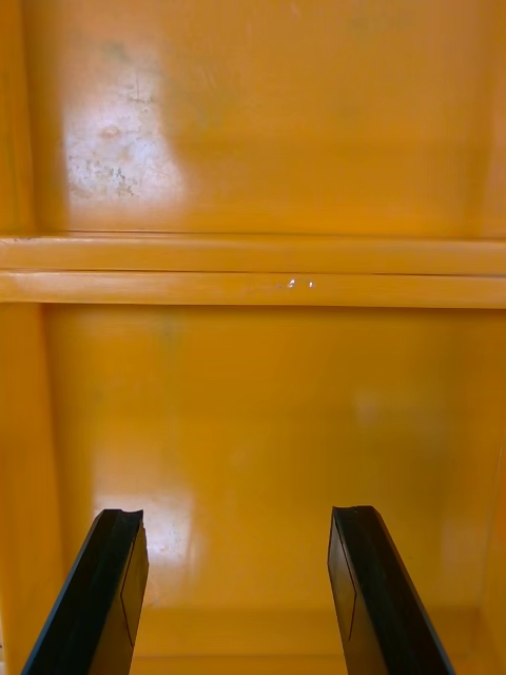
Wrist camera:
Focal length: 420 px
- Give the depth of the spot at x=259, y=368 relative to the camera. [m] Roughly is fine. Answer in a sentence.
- By my estimate, the spot at x=259, y=368 is 0.26 m from the camera.
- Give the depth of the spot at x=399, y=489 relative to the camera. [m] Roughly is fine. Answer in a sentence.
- By my estimate, the spot at x=399, y=489 is 0.28 m from the camera.
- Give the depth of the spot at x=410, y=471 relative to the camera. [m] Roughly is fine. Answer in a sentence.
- By my estimate, the spot at x=410, y=471 is 0.28 m from the camera.
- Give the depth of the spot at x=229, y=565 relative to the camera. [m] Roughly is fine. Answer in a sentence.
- By my estimate, the spot at x=229, y=565 is 0.29 m from the camera.
